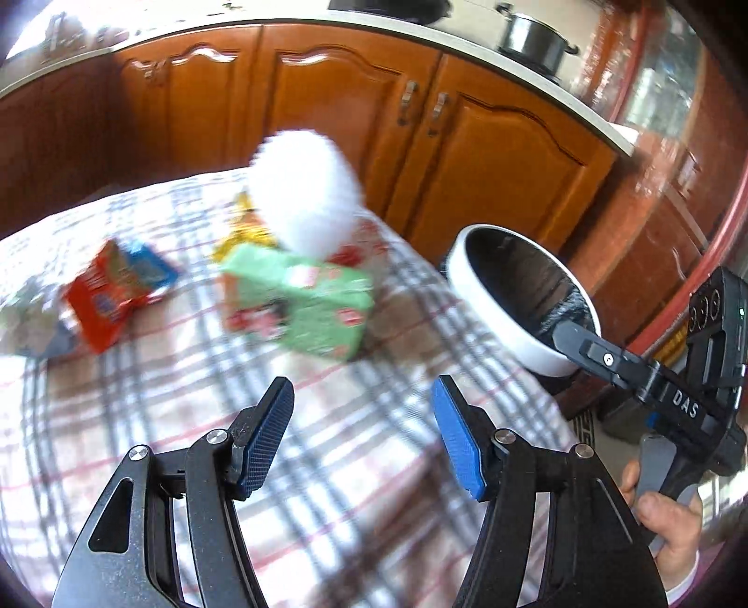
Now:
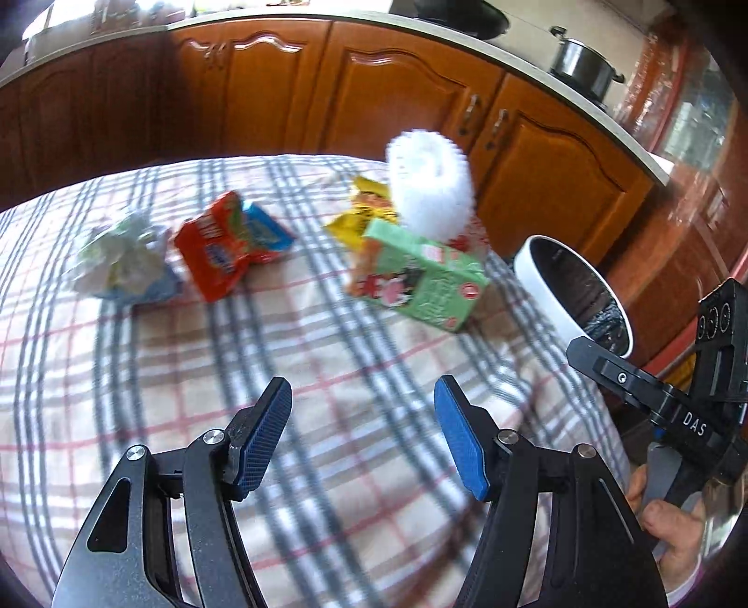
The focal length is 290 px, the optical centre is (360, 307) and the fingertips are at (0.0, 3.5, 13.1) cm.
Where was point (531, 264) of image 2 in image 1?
[465, 261]
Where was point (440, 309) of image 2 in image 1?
[323, 339]
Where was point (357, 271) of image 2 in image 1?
[226, 306]
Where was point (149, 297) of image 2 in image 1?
[52, 352]
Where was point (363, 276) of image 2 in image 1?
[230, 311]
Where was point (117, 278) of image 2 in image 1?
[22, 341]
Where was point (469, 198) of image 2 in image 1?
[347, 202]
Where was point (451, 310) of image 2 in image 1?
[336, 338]
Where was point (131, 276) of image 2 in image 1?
[29, 339]
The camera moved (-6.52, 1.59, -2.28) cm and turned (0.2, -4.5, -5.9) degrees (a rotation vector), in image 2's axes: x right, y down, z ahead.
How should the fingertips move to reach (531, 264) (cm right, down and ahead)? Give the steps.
Match in image 1: (465, 261)
Lens distortion: too large to triangulate
Depth ≈ 27.1 cm
Right of the camera ≈ 18.5 cm
Down from the camera ≈ -4.6 cm
Offset = (right, down, depth) - fingertips = (18.5, -4.6, 27.1) - (0.0, 3.5, 13.1) = (18.5, -8.1, 14.0) cm
Between the fingers? no
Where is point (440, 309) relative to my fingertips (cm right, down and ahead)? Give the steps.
Match in image 1: (323, 339)
Lens distortion: small
Without the rotation = (323, 339) rotated by (-0.2, 4.5, 5.9) degrees = (343, 337)
Parallax in x = 343 - 440 = -97 px
Pixels from centre = 343 - 360 = -17 px
Depth = (focal length × move right - pixels from centre × move ahead) / parallax = (290 × (-6.52) - (-17) × (-2.28)) / (-97) = (-1890.8 - 38.76) / (-97) = -1929.56 / (-97) = 19.9 cm
Right of the camera ≈ 5.7 cm
Down from the camera ≈ 0.2 cm
Offset = (right, down, depth) - fingertips = (5.7, 0.2, 19.9) - (0.0, 3.5, 13.1) = (5.7, -3.3, 6.8) cm
Between the fingers? no
